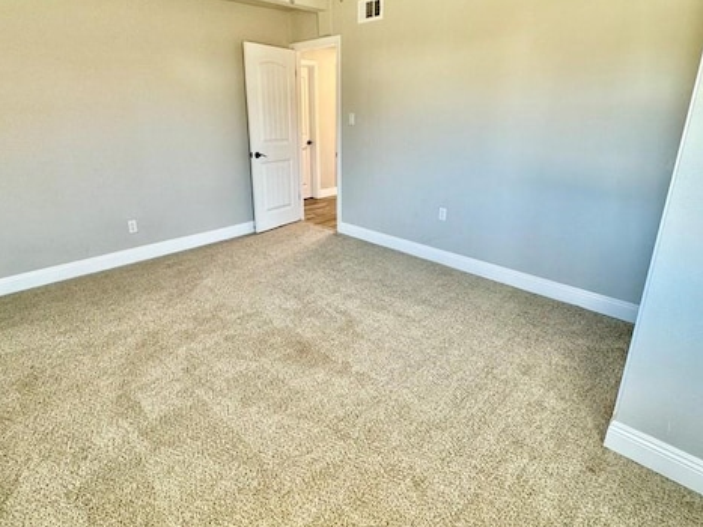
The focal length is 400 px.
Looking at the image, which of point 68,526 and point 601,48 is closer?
point 68,526

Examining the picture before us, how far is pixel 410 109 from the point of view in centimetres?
364

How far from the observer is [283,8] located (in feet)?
13.7

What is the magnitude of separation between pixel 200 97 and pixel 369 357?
3.03 m

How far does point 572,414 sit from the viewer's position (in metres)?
1.99

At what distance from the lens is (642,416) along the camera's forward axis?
5.59 ft

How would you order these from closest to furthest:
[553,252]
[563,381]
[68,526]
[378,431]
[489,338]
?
[68,526], [378,431], [563,381], [489,338], [553,252]

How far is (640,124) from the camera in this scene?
2504 millimetres

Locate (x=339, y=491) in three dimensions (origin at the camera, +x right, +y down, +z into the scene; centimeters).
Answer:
(-5, 85, 159)

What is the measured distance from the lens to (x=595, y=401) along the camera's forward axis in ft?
6.80

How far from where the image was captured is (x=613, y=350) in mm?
2499

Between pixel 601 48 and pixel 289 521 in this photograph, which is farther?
pixel 601 48

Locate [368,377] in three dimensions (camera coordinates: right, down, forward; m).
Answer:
(0.09, 0.60, 2.23)

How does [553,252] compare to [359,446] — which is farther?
[553,252]

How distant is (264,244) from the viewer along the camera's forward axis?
4210 mm

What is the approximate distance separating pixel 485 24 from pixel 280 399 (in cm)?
303

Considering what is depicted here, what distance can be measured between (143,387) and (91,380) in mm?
311

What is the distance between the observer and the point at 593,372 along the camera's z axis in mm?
2288

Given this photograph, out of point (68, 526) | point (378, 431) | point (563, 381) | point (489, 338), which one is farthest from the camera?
point (489, 338)

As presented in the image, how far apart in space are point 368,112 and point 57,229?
295cm

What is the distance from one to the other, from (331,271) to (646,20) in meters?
2.75

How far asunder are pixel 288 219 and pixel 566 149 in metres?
3.11

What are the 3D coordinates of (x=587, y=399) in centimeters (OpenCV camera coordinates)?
(117, 66, 208)
